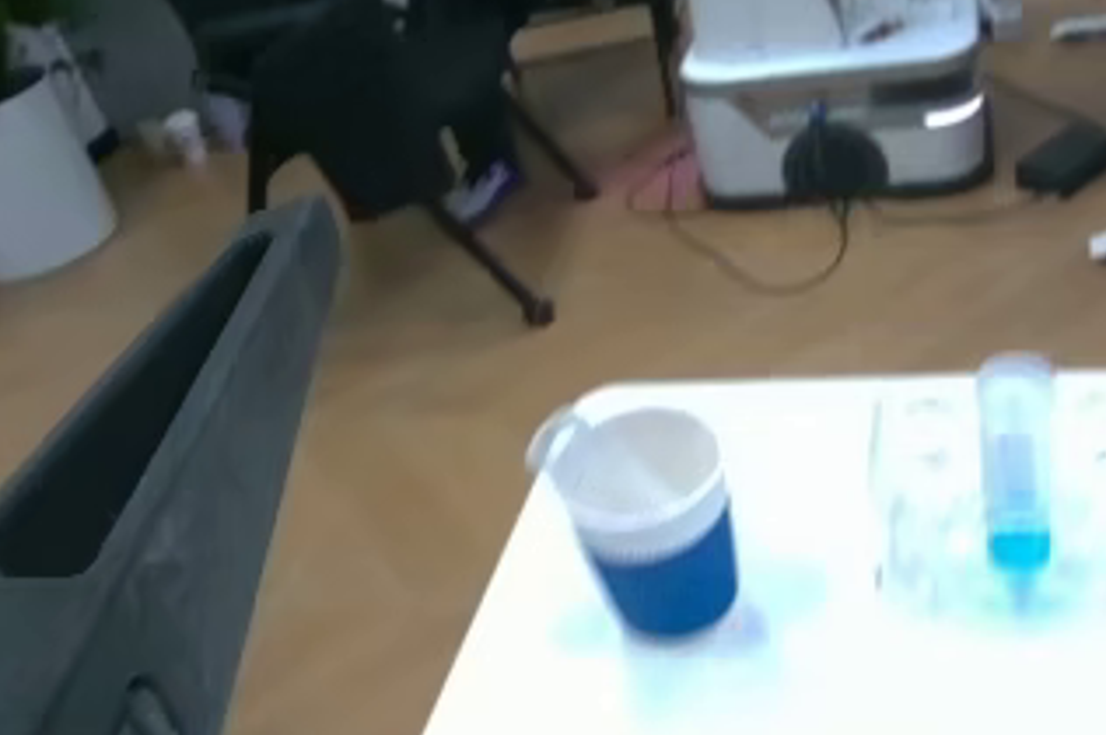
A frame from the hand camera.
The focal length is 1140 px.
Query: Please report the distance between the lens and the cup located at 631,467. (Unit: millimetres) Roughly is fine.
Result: About 505 mm.
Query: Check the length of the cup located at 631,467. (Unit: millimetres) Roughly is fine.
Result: Around 104 mm, longest side.
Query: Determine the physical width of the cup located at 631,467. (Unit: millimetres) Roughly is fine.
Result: Something like 65 mm.
